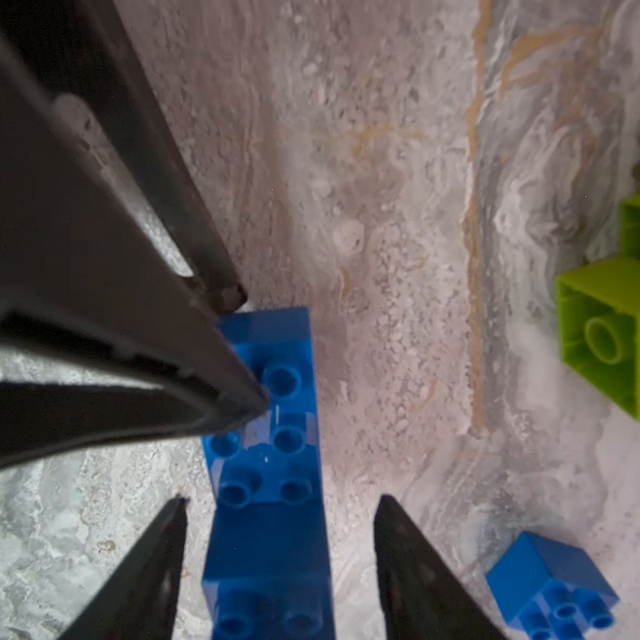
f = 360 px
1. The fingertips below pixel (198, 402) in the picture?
yes
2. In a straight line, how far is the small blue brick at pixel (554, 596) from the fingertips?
0.129 meters
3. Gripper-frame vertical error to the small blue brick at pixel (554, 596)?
down by 0.068 meters
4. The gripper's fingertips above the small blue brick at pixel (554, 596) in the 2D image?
yes
